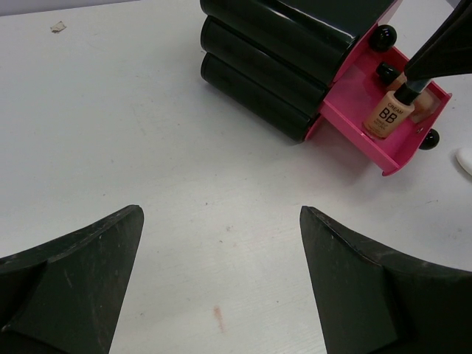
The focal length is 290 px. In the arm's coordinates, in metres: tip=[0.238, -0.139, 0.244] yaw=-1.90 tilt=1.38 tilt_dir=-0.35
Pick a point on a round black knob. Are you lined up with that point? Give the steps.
Round black knob: at (382, 40)
Spot straight below the gripper: (206, 283)
Offset right in the image: about 0.189 m
Offset up in the image: about 0.250 m
Image right, in the arm's axes = (cos(yaw), sin(yaw)) = (cos(-1.90), sin(-1.90)) = (-0.323, -0.946)
Image up, in the arm's axes = (-sin(yaw), cos(yaw)) = (0.946, -0.323)
Move = offset right * image right + offset up * image up = 0.189 * (-0.323, -0.946) + 0.250 * (0.946, -0.323) = (0.175, -0.260) m
New position = tip + move = (0.238, -0.139) + (0.175, -0.260) = (0.413, -0.399) m
Distance to move = sqrt(0.175^2 + (-0.260)^2) = 0.313 m
Lined up (within 0.02 m)? 0.313 >= 0.02, so no
